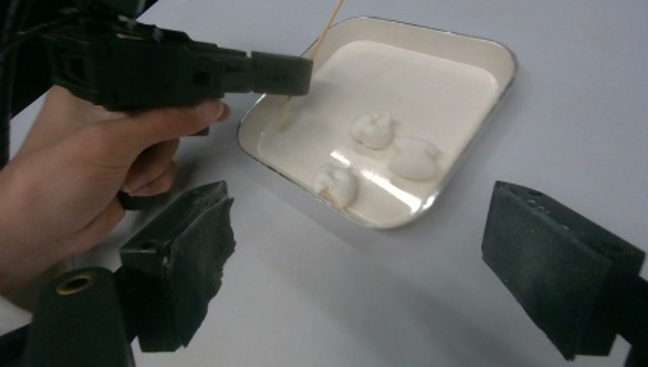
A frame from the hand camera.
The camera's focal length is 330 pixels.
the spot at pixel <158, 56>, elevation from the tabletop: 98 mm
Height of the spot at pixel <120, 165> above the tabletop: 67 mm
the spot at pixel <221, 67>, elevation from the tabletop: 76 mm
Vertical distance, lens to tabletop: 176 mm
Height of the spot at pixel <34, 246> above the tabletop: 58 mm
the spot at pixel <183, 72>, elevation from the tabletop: 86 mm
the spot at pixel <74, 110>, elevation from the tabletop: 88 mm
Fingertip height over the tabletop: 79 mm
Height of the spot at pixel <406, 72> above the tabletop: 0 mm
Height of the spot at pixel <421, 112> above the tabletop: 0 mm
